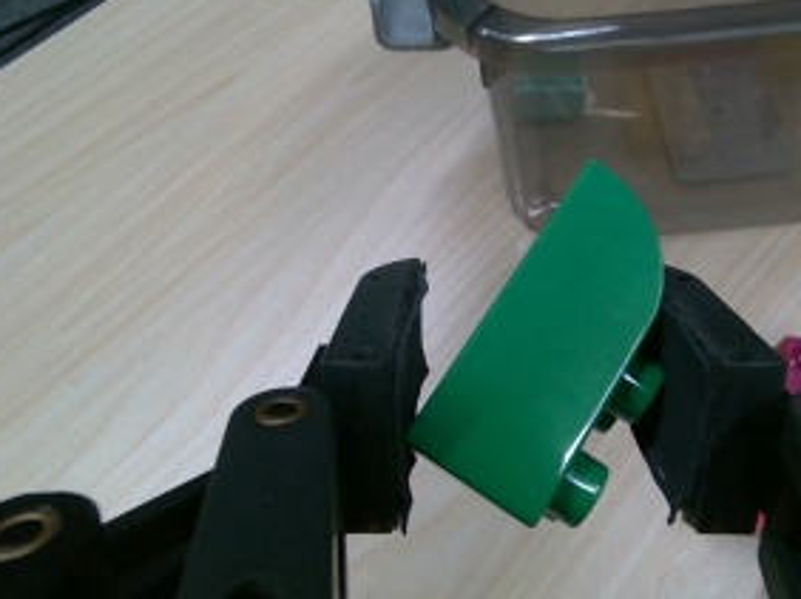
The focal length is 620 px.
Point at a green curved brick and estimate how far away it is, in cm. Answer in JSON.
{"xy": [552, 347], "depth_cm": 8.8}
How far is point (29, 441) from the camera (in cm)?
24.8
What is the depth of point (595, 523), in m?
0.21
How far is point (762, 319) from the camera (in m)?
0.24
